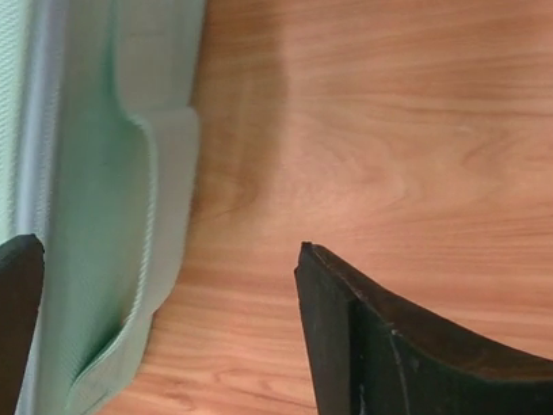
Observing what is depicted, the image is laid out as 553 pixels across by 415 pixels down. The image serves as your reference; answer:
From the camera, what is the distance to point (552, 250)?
204 mm

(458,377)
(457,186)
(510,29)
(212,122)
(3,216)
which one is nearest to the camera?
(458,377)

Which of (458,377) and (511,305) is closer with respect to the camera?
(458,377)

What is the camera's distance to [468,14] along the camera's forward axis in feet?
0.62

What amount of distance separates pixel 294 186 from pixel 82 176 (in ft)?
0.30

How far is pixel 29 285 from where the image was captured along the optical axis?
0.13 meters

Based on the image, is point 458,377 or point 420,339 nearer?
point 458,377

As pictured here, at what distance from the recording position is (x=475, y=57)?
193 millimetres

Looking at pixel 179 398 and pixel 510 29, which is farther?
pixel 179 398

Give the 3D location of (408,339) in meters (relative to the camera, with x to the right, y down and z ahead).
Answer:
(0.018, 0.018, 0.085)

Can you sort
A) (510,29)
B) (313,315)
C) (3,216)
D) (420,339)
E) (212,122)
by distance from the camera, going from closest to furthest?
(420,339), (313,315), (3,216), (510,29), (212,122)

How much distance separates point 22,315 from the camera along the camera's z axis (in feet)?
0.41

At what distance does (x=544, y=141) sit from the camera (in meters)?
0.19

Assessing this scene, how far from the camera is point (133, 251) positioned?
19.5cm

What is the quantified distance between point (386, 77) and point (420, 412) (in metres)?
0.15

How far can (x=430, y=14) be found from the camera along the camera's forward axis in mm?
193

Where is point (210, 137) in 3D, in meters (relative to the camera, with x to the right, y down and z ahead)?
(-0.027, -0.029, 0.236)

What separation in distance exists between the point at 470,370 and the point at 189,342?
0.22 meters

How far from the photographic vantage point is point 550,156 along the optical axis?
195mm

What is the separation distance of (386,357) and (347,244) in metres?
0.15

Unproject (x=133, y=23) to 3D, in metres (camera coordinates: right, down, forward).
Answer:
(-0.043, -0.055, 0.167)

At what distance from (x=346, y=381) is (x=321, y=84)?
13.2 cm
